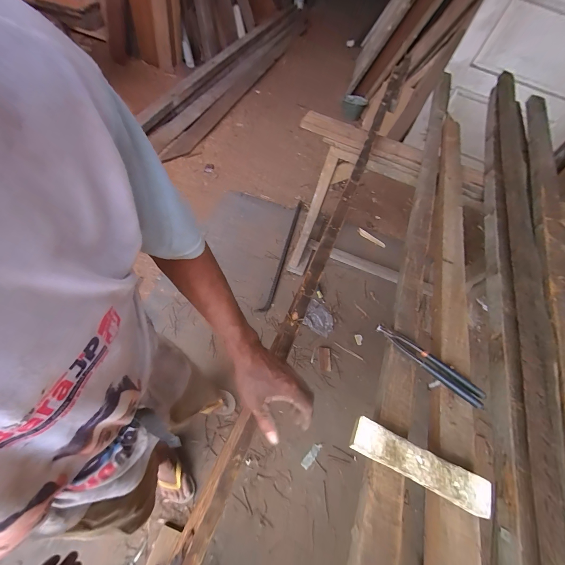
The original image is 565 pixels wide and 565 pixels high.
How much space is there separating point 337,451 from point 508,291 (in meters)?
0.875

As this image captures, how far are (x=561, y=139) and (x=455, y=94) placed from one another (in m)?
0.589

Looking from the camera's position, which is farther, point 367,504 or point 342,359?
point 342,359

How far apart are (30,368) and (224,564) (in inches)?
45.83

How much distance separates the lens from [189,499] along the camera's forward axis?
3.241 feet

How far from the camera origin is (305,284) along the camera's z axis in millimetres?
590

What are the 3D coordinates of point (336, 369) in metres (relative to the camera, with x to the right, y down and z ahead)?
(0.252, 0.413, 1.297)

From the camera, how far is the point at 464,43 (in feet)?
4.493

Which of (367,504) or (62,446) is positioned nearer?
(62,446)

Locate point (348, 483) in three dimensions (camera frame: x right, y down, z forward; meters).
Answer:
(0.254, 0.780, 1.071)

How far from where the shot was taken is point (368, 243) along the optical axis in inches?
66.83

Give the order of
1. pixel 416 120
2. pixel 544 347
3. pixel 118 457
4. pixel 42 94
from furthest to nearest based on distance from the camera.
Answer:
pixel 416 120 > pixel 544 347 > pixel 118 457 > pixel 42 94

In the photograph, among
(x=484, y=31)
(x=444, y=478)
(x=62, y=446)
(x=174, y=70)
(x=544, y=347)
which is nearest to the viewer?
(x=62, y=446)

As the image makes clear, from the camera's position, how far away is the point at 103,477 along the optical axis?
1.137 feet

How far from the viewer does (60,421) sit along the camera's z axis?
0.661ft

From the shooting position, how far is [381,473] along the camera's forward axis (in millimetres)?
429

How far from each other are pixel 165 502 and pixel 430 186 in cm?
145.5

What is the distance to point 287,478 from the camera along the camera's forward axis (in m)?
1.071

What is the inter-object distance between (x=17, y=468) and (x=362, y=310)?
4.635 ft

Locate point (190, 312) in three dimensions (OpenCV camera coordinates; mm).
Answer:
(-476, 155, 1373)

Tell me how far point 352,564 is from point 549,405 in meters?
0.397

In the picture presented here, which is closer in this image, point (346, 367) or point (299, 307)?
point (299, 307)

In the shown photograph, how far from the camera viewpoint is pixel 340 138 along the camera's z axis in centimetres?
99.6
